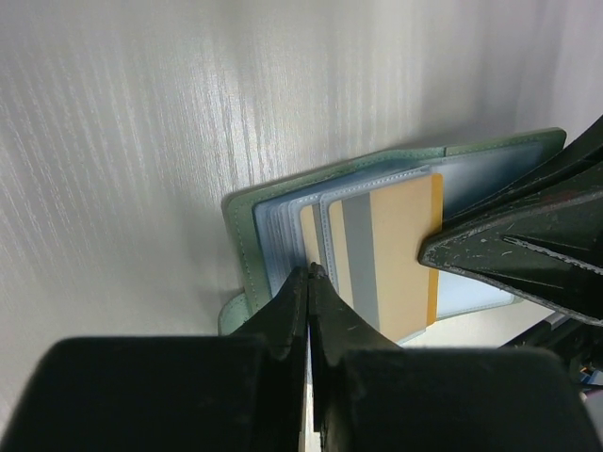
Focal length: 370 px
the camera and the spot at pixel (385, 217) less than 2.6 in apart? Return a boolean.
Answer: false
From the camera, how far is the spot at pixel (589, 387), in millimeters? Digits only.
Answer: 404
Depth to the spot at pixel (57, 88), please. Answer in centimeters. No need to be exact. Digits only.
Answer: 10
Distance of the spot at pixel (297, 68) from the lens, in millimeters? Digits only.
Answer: 135
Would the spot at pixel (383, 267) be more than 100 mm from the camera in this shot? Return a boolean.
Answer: true
